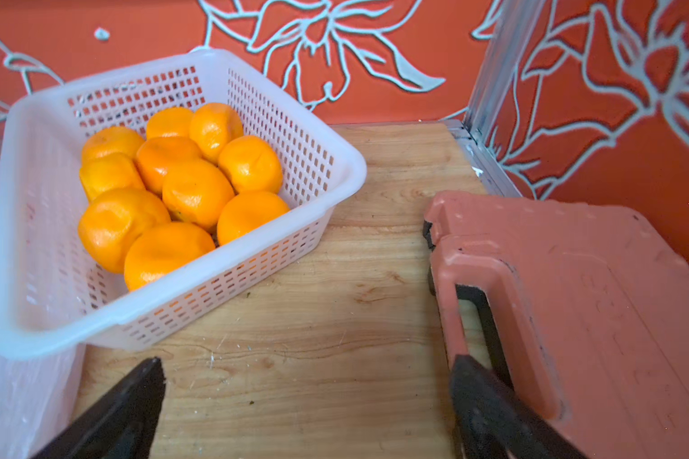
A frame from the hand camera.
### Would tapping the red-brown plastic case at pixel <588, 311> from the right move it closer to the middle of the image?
yes

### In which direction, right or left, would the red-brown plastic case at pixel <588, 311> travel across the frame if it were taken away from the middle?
right

